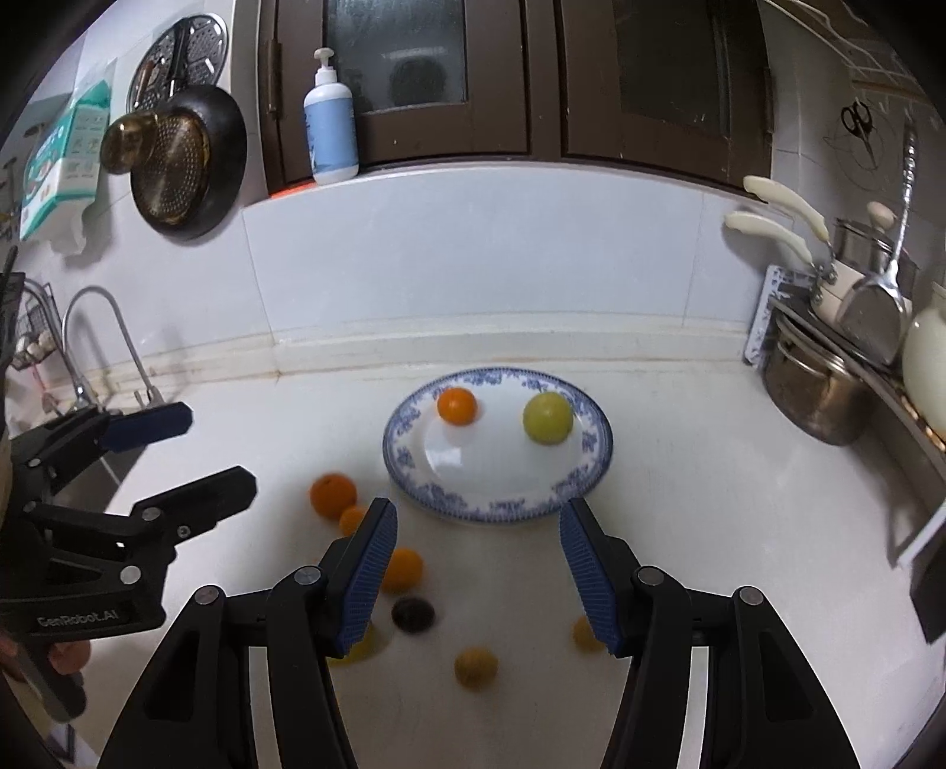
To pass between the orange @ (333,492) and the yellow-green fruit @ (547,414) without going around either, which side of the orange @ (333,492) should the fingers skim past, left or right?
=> Right.
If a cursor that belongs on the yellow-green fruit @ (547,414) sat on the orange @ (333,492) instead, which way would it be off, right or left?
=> Left.
